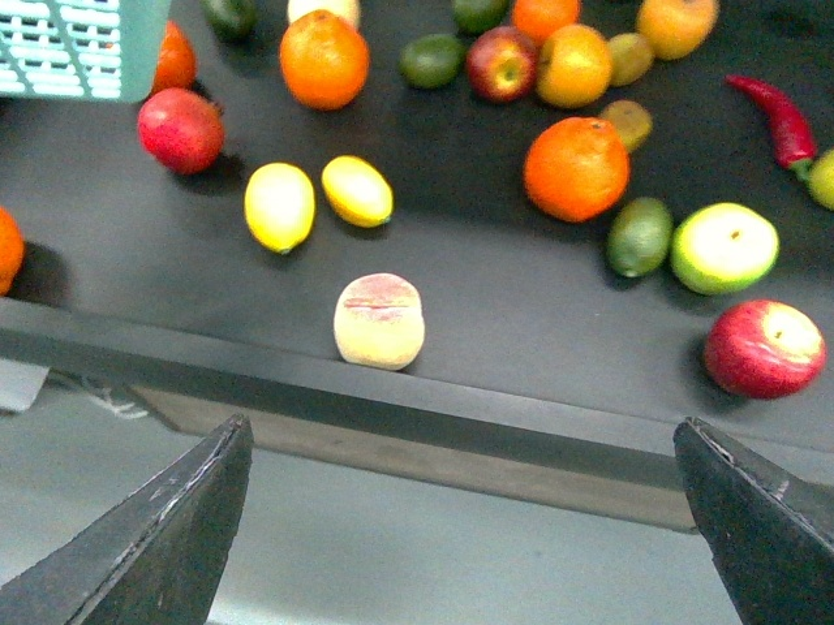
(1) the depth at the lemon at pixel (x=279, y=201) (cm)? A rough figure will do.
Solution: about 47 cm
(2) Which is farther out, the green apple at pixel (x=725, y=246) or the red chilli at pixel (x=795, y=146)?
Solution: the red chilli
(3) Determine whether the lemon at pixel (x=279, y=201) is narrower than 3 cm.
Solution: no
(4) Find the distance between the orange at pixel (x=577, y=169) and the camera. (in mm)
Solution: about 468 mm
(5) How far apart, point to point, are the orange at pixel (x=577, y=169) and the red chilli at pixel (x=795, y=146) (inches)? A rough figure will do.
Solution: about 11 in
